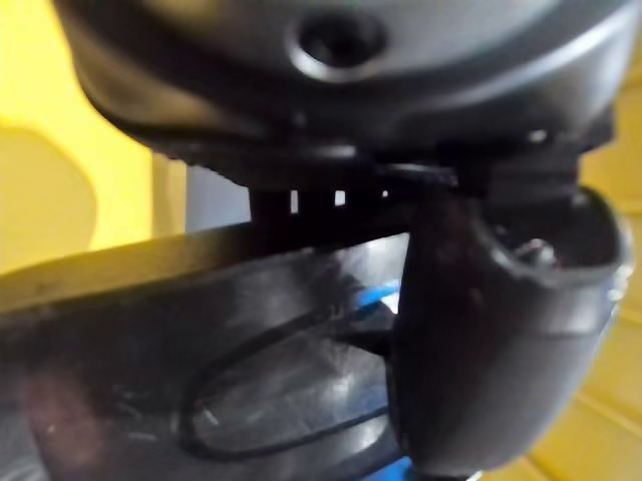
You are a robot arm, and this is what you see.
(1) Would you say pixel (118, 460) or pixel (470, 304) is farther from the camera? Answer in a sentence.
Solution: Of the two, pixel (118, 460) and pixel (470, 304), the farther is pixel (118, 460).
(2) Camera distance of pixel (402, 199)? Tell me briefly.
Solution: The scene depth at pixel (402, 199) is 0.089 metres.
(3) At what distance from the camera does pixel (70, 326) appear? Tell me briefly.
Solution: Looking through the camera, pixel (70, 326) is about 0.061 metres away.
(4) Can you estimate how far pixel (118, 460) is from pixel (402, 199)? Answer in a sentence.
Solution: The actual distance between pixel (402, 199) and pixel (118, 460) is close to 0.103 metres.
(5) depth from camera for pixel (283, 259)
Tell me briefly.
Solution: The camera sees pixel (283, 259) at a depth of 0.074 metres.
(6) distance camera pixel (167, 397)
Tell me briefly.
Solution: Pixel (167, 397) has a depth from the camera of 0.075 metres.
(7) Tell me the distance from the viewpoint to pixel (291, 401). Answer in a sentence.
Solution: In this image, the depth of pixel (291, 401) is roughly 0.089 metres.
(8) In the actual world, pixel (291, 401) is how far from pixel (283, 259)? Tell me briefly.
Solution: Pixel (291, 401) and pixel (283, 259) sit about 0.044 metres from each other.
